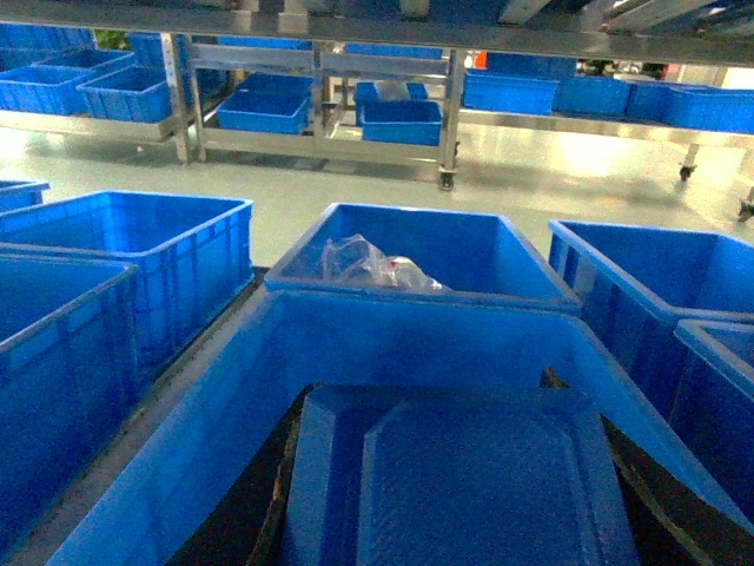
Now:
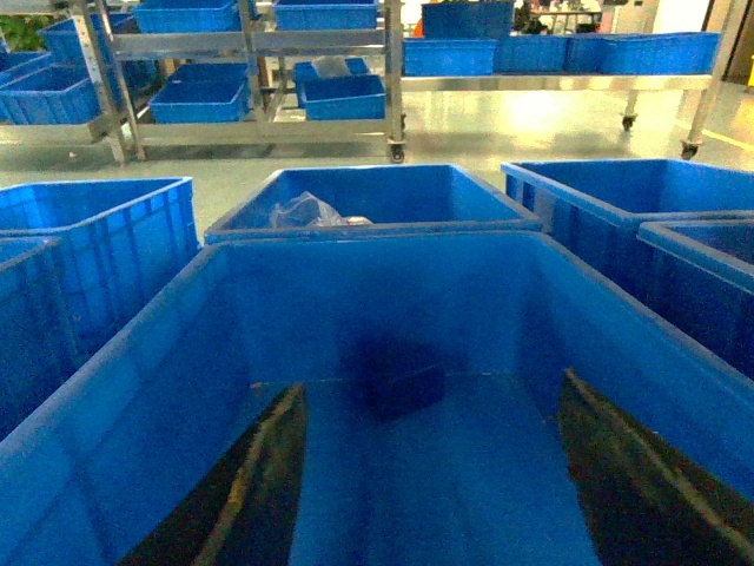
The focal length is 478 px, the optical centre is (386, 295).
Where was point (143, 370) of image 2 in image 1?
[208, 423]
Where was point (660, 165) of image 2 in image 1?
[710, 240]
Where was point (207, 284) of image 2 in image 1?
[265, 334]
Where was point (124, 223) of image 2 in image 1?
[190, 247]
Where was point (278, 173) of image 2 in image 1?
[333, 208]
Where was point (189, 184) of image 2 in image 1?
[249, 208]
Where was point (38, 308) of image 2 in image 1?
[112, 329]
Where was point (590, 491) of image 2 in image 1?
on the gripper
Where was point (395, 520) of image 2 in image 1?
out of view
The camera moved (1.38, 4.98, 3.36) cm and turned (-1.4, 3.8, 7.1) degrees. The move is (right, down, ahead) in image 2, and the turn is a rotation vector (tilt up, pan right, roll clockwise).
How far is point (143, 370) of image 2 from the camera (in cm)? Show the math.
Match in image 1: (208, 423)
Lens distortion: small
Without the rotation = (208, 423) rotated by (1.4, -3.8, -7.1) degrees = (189, 437)
Parallax in y = 437 - 370 = 67 px
Pixels from centre = 437 - 295 = 142 px
Depth = (focal length * move down - pixels from centre * move ahead) / parallax = (478 * 4.98 - 142 * 3.36) / 67 = (2380.44 - 477.12) / 67 = 1903.32 / 67 = 28.4 cm
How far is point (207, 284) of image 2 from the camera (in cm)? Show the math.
Match in image 1: (265, 334)
Lens distortion: small
Without the rotation = (265, 334) rotated by (1.4, -3.8, -7.1) degrees = (236, 340)
Parallax in y = 340 - 284 = 56 px
Pixels from centre = 340 - 295 = 45 px
Depth = (focal length * move down - pixels from centre * move ahead) / parallax = (478 * 4.98 - 45 * 3.36) / 56 = (2380.44 - 151.2) / 56 = 2229.24 / 56 = 39.8 cm
